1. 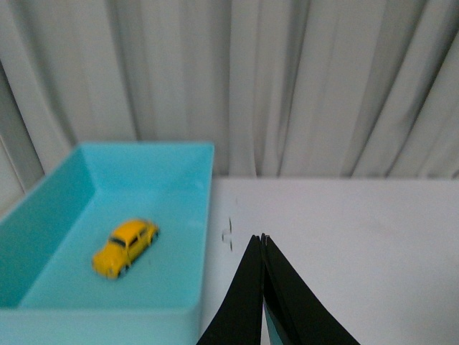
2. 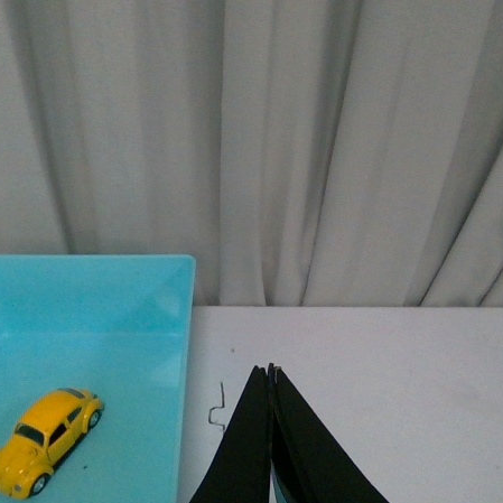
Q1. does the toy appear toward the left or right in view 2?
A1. Left.

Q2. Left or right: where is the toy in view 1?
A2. Left.

